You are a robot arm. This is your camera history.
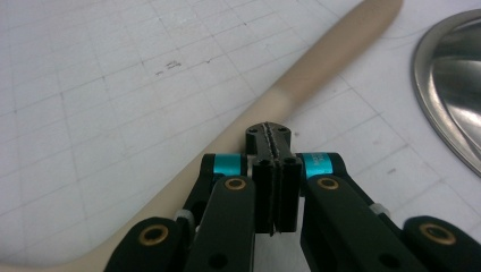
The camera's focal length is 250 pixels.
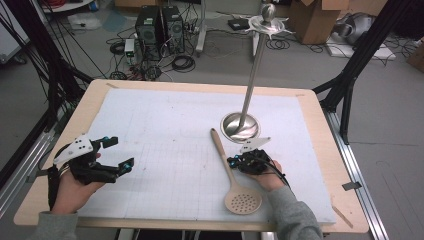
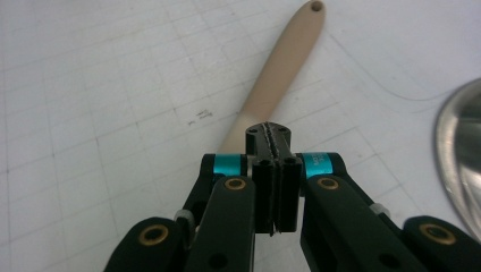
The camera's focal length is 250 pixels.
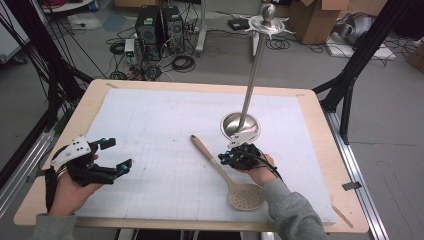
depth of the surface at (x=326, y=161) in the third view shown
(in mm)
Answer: It's 75 mm away.
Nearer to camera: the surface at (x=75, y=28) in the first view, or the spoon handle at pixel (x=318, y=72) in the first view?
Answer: The spoon handle at pixel (x=318, y=72) in the first view is nearer.
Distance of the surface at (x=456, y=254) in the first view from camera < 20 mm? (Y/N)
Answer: N.
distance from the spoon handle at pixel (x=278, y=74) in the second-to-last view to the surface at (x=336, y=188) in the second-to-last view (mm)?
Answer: Straight line: 110 mm.
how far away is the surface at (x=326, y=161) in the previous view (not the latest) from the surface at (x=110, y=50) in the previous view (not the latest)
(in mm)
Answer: Roughly 171 mm in a straight line.
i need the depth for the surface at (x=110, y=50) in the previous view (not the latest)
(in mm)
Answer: About 176 mm.
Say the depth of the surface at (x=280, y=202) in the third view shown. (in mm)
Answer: Around 75 mm.
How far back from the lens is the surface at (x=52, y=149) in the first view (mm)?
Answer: I'd estimate 120 mm.
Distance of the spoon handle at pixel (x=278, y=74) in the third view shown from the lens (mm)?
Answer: It's roughly 160 mm from the lens.
